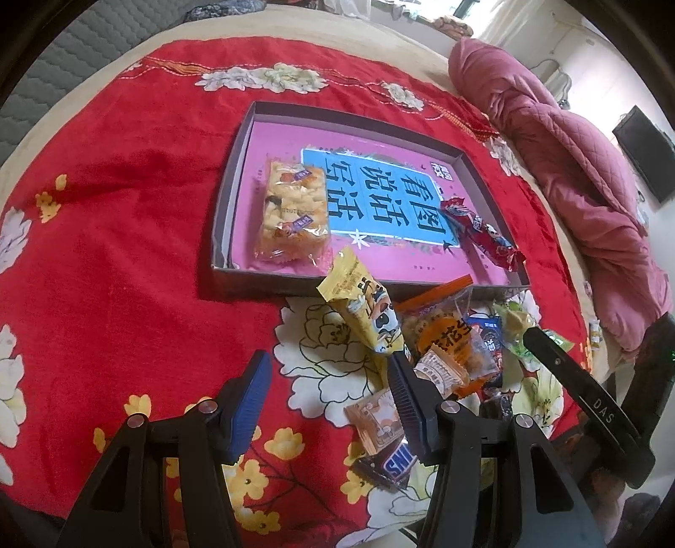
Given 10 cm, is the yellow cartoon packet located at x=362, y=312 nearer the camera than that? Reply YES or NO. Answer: NO
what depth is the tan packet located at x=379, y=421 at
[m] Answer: It's about 0.140 m away.
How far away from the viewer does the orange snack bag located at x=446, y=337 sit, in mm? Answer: Approximately 167 mm.
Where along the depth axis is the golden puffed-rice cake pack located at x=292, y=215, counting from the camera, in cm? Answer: About 17.2 cm from the camera.
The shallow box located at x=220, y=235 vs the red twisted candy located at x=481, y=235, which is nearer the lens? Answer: The nearer one is the shallow box.
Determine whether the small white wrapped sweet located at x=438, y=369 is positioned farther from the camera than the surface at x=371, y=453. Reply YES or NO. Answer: YES
